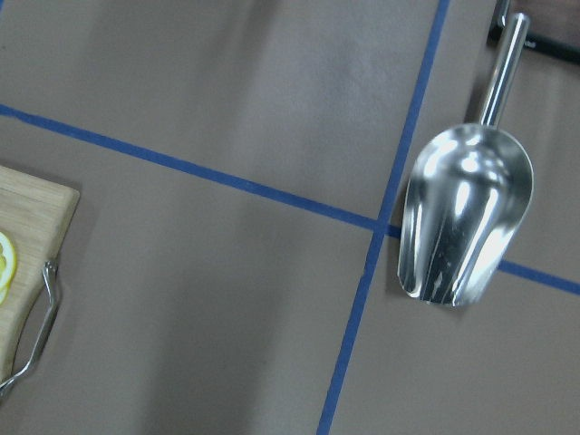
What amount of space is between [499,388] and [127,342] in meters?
0.315

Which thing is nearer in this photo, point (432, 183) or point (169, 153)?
point (432, 183)

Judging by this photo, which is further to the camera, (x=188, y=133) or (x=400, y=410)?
(x=188, y=133)

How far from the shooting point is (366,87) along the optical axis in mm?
386

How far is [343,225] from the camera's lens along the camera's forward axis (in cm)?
36.9

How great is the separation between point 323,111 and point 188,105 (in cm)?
12.4

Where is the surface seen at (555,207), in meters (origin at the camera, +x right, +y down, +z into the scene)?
(0.236, -0.008, 0.372)

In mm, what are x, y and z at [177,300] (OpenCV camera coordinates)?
(-97, 72, 358)

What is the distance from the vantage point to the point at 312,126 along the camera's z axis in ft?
1.249

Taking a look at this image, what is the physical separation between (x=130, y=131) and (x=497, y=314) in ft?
1.182

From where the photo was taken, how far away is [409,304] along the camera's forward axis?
36.0 centimetres

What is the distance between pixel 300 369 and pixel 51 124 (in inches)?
12.19

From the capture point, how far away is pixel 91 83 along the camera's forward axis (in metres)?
0.384

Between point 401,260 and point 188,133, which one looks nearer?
point 401,260

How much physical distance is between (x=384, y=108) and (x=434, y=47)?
77 mm

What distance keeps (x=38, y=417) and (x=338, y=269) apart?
10.92 inches

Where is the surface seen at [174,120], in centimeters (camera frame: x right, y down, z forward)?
(-10.6, -8.6, 38.0)

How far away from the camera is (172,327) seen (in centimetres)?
35.5

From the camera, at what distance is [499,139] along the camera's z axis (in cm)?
33.3

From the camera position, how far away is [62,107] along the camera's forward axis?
1.248 feet

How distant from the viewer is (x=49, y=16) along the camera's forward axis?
0.392 metres
